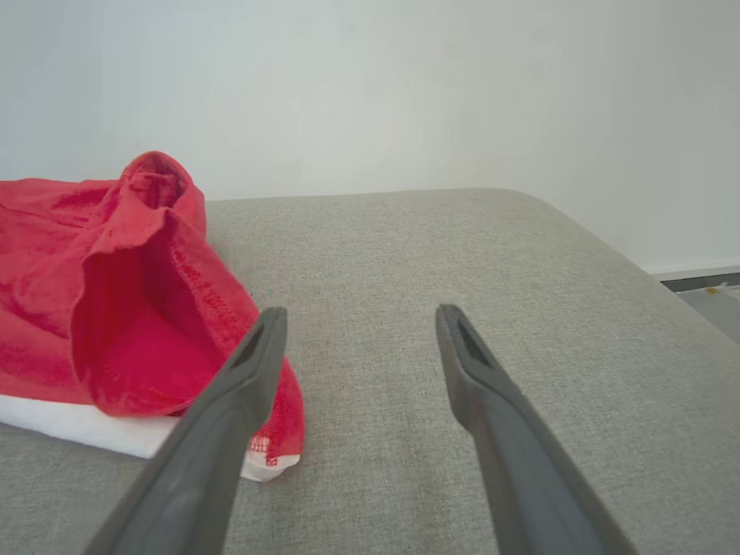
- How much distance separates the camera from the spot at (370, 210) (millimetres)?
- Somewhere near 402 millimetres.
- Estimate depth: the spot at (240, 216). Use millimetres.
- Depth: 382 millimetres.
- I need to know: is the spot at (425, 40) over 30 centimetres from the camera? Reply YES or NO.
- YES
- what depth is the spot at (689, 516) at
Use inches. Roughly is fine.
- Somewhere near 6 inches.
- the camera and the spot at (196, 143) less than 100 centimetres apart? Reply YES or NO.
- YES
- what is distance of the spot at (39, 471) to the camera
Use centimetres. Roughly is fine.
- Its depth is about 16 centimetres.
